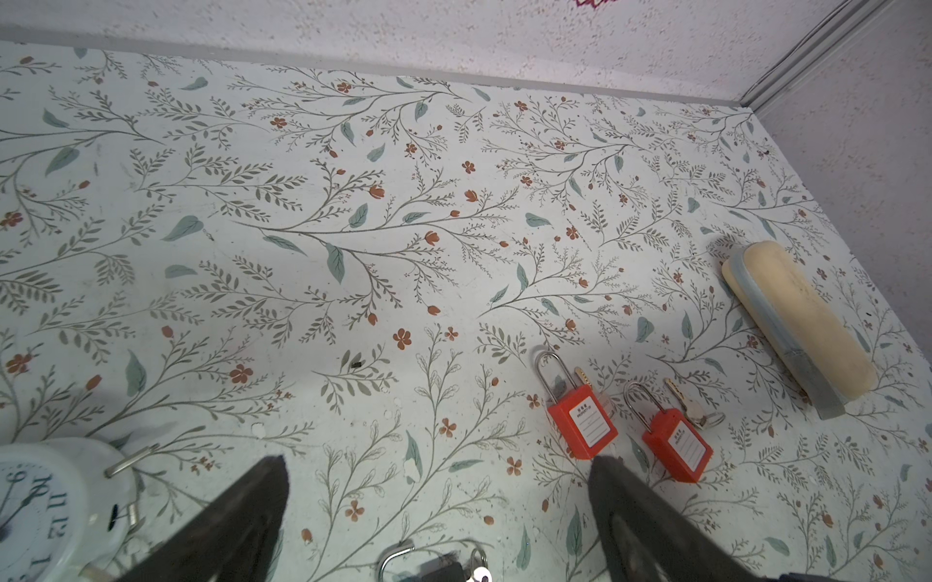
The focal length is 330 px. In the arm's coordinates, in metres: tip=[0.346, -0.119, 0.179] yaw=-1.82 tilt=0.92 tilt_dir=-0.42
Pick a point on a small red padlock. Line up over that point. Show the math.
Small red padlock: at (671, 437)
Going straight down, the gripper lands at: (385, 461)
Gap right in the picture ≈ 0.252 m
Gap up in the picture ≈ 0.015 m
Picture right, in the arm's axes = (cos(yaw), sin(yaw)) = (cos(-1.82), sin(-1.82)) = (-0.247, -0.969)
Picture up, in the arm's axes = (-sin(yaw), cos(yaw)) = (0.969, -0.247)
Move = gap right * picture right + gap up * picture up = 0.252 * (-0.247, -0.969) + 0.015 * (0.969, -0.247) = (-0.048, -0.248) m
New position = tip + move = (0.346, -0.119) + (-0.048, -0.248) = (0.298, -0.367) m
Distance to move = sqrt((-0.048)^2 + (-0.248)^2) = 0.253 m
Lined up before the move (within 0.02 m)? 0.253 >= 0.02, so no
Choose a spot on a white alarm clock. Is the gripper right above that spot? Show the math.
White alarm clock: at (66, 508)
Going straight down, the gripper lands at: (385, 461)
Gap right in the picture ≈ -0.170 m
Gap up in the picture ≈ -0.020 m
Picture right, in the arm's axes = (cos(yaw), sin(yaw)) = (cos(-1.82), sin(-1.82)) = (-0.247, -0.969)
Picture up, in the arm's axes = (-sin(yaw), cos(yaw)) = (0.969, -0.247)
Move = gap right * picture right + gap up * picture up = -0.170 * (-0.247, -0.969) + (-0.020) * (0.969, -0.247) = (0.023, 0.170) m
New position = tip + move = (0.346, -0.119) + (0.023, 0.170) = (0.369, 0.051) m
Distance to move = sqrt(0.023^2 + 0.170^2) = 0.172 m
Lined up (within 0.02 m)? 0.172 >= 0.02, so no
